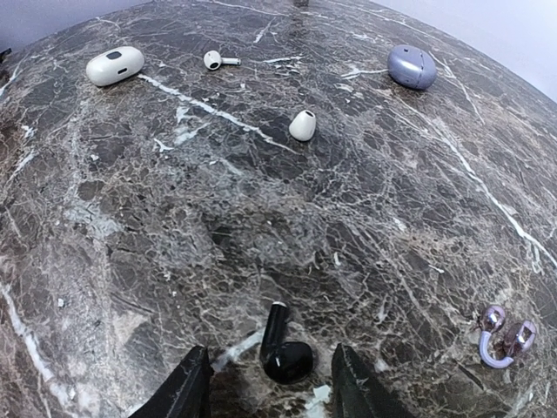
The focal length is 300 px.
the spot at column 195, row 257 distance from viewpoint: 4.9 in
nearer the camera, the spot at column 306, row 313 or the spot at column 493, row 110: The spot at column 306, row 313
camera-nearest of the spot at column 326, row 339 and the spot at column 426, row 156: The spot at column 326, row 339
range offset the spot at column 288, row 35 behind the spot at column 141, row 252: 7.0 in
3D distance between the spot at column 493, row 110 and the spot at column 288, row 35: 9.4 in
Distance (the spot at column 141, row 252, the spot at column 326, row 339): 3.4 in
